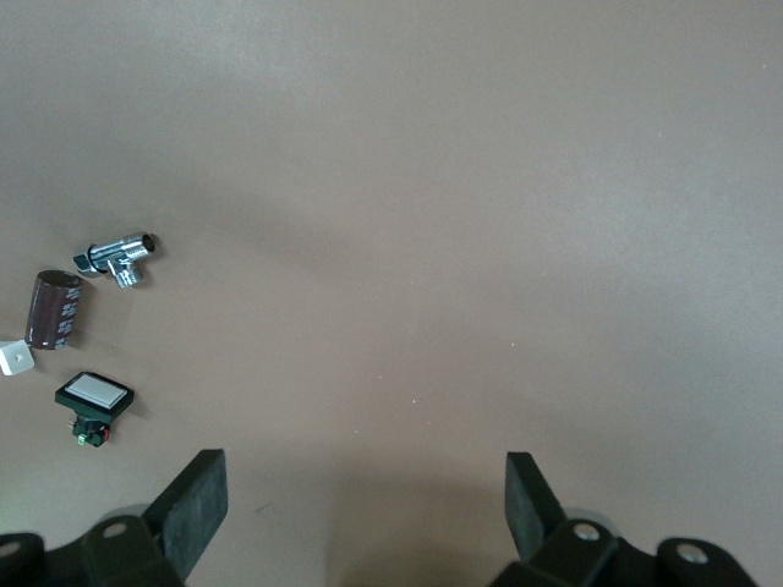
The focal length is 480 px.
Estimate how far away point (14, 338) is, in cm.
41.3
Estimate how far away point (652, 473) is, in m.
0.412
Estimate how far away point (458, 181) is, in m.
0.354
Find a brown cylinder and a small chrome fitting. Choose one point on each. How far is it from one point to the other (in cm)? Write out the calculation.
Brown cylinder: at (58, 287), depth: about 37.2 cm
Small chrome fitting: at (115, 257), depth: about 36.6 cm
Gap across the image: about 5.5 cm
Depth gap = 37.2 - 36.6 = 0.6 cm
Distance = sqrt(gap across the image^2 + depth gap^2) = sqrt(5.5^2 + 0.6^2) = 5.5 cm
